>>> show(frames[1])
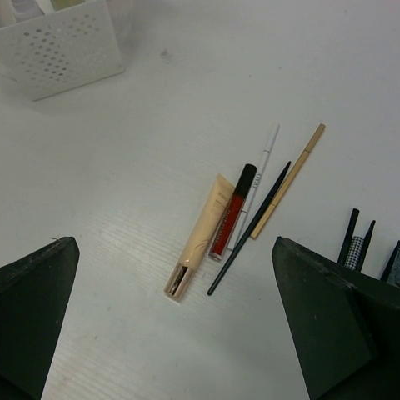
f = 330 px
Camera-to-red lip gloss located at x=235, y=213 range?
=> The depth is 31.9 centimeters.
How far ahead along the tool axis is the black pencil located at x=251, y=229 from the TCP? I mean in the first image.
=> Approximately 10.5 centimeters.
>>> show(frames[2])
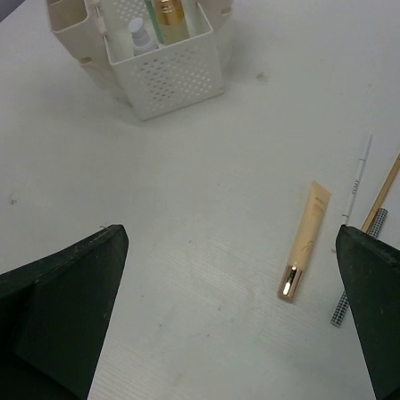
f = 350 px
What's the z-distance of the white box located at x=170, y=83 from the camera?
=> 42.5 centimeters, roughly.
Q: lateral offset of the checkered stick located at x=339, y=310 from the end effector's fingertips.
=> Just about 10.2 centimeters right.
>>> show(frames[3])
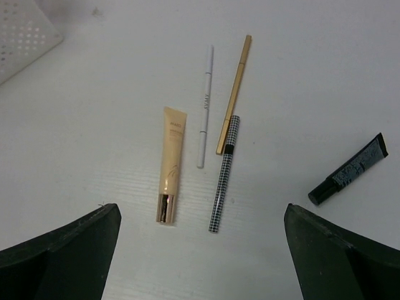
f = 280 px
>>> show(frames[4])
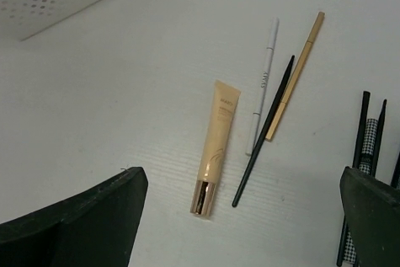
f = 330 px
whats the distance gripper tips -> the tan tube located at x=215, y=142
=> The fingertips are 15.2 centimeters from the tan tube located at x=215, y=142.
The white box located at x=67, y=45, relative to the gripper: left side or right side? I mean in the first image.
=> Left!
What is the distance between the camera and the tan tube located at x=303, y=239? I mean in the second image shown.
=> Close to 34.9 centimeters.
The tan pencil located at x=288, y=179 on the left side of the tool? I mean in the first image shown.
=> no
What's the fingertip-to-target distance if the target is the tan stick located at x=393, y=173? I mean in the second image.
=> About 30.0 centimeters from the tan stick located at x=393, y=173.
